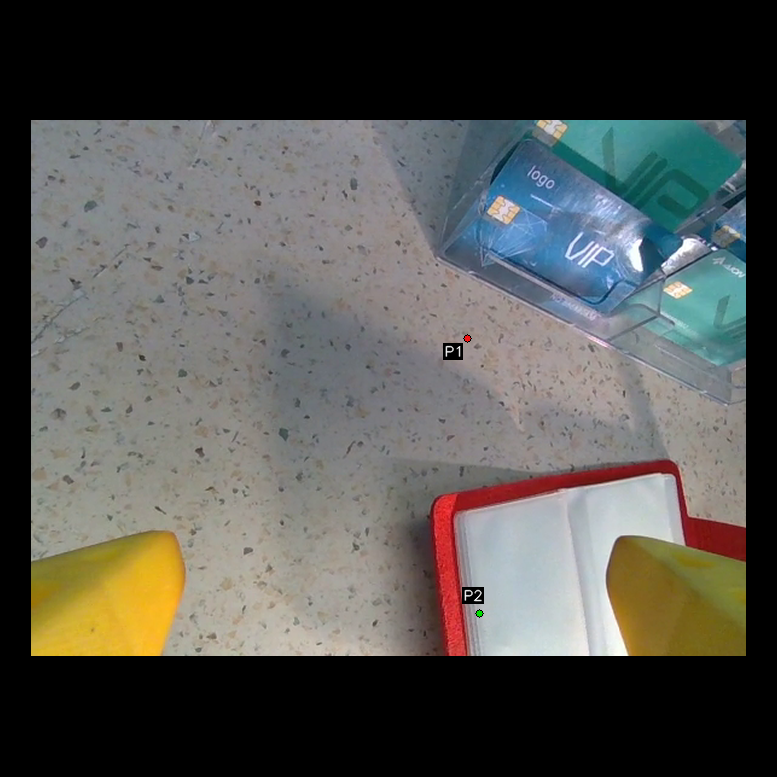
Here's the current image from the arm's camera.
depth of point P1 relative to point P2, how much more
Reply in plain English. Roughly 43 mm.
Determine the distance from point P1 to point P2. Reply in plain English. Around 107 mm.
